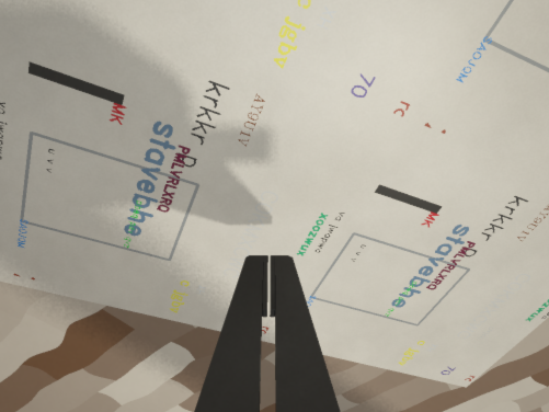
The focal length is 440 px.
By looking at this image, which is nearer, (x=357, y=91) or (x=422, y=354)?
(x=357, y=91)

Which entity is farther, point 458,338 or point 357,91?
point 458,338

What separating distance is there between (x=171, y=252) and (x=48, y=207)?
0.176 feet

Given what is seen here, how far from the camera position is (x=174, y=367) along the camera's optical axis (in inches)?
9.94

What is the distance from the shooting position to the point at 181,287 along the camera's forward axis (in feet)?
0.70

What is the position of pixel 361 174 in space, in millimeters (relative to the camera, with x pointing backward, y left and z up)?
(-179, -35, 13)

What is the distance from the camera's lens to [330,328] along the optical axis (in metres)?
0.24

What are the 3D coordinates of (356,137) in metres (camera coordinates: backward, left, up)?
(-0.169, -0.031, 0.026)

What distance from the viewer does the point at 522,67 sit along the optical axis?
0.15 meters

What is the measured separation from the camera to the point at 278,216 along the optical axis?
0.19 m

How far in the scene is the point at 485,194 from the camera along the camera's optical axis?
7.38 inches

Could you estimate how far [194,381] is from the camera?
262mm

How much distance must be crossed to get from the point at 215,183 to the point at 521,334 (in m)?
0.19

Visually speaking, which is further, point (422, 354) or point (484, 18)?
point (422, 354)

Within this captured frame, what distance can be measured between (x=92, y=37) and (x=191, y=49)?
0.03 m

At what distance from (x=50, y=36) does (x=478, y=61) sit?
143mm

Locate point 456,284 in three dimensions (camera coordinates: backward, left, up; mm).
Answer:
(-220, -90, -39)

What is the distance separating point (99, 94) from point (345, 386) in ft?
0.71

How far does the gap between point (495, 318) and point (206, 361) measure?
159 millimetres

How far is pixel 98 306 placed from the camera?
0.720ft

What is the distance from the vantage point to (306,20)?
14.3 centimetres
